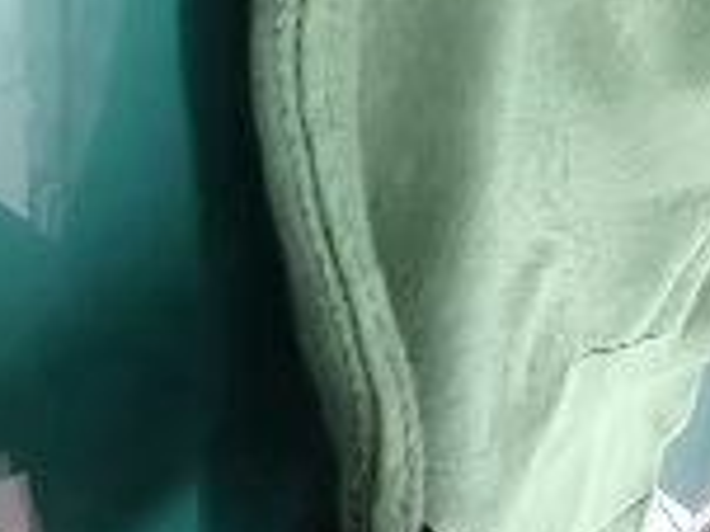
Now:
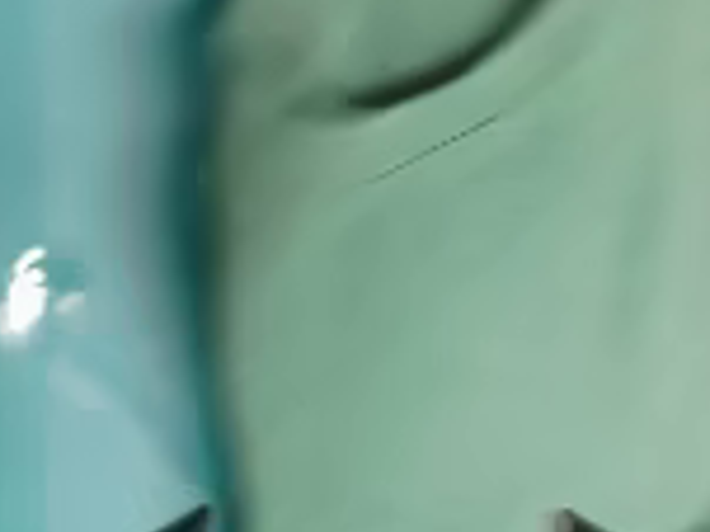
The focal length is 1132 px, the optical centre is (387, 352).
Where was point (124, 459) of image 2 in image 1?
out of view
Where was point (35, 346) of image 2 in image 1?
out of view
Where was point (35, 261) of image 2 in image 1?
out of view
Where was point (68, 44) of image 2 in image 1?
out of view
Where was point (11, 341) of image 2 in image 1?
out of view
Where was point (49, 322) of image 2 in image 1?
out of view
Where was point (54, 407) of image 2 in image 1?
out of view
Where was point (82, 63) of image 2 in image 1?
out of view
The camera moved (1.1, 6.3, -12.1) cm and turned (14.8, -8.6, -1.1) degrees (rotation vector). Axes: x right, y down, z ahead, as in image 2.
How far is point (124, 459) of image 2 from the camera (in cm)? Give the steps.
Match in image 1: out of view, so can't triangulate
Depth by eye ≈ 25.9 cm
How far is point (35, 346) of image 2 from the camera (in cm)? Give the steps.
Match in image 1: out of view, so can't triangulate
Depth by eye ≈ 23.4 cm
